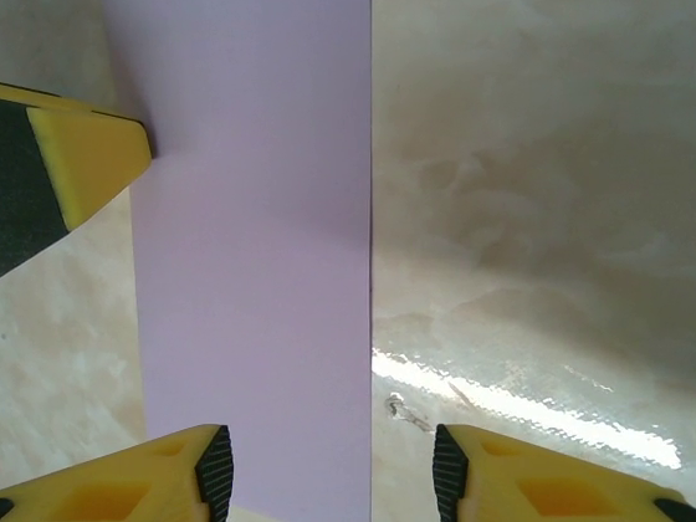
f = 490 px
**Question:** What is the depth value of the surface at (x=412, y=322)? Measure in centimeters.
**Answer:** about 13cm

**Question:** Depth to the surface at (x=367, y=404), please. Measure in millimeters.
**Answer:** about 146mm

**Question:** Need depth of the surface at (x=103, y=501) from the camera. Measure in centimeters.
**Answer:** about 7cm

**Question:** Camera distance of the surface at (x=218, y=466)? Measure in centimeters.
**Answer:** about 8cm

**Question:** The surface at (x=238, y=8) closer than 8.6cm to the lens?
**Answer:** no

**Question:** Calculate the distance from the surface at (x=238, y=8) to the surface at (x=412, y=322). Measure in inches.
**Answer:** about 4in

